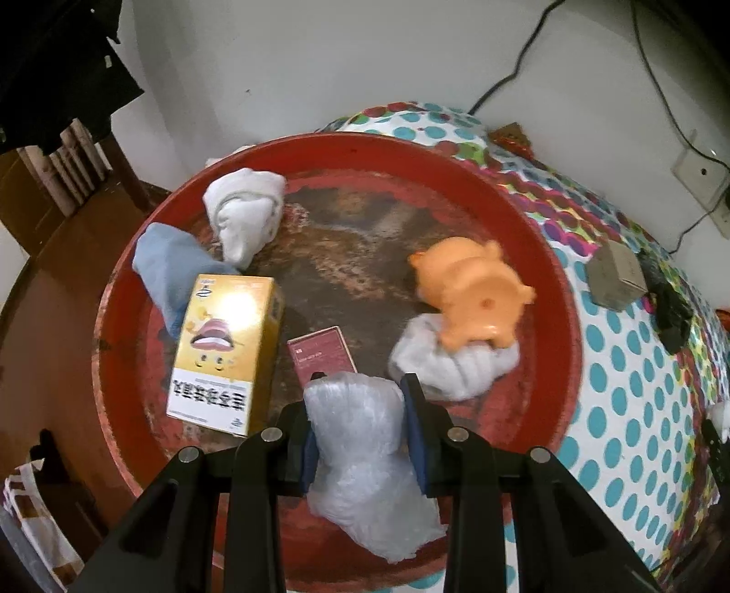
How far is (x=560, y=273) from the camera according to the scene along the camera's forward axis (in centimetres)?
15.4

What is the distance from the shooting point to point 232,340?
0.437 feet

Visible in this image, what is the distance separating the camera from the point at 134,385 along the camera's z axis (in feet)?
0.47

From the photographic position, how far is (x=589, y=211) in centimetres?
25.1

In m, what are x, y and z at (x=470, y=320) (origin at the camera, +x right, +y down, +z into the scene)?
(0.051, 0.005, 0.129)

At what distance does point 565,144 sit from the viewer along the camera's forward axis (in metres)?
0.25

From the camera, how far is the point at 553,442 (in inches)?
4.22

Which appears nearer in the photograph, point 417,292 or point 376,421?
point 376,421

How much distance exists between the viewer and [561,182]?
0.27 metres

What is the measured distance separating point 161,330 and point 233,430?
4.40 inches

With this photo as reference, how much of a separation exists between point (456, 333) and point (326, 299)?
0.09m

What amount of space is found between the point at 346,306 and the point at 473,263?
9.0 centimetres

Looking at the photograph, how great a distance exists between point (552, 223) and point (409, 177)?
0.512 ft

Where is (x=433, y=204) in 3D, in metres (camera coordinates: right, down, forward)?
(0.062, -0.093, 0.231)

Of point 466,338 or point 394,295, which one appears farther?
point 394,295

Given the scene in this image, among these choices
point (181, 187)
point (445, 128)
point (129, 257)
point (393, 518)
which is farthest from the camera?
point (445, 128)

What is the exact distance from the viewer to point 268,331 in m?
0.15

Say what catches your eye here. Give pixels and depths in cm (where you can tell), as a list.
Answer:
- crumpled clear plastic bag (365, 447)
- red tray (564, 292): 14.8 cm
